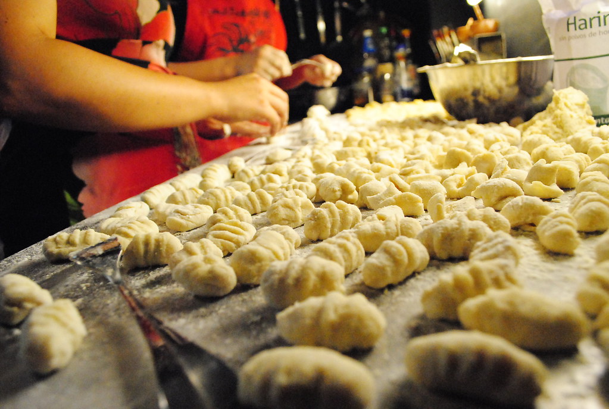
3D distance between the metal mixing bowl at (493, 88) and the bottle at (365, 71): 80 cm
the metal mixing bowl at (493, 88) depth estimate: 108 cm
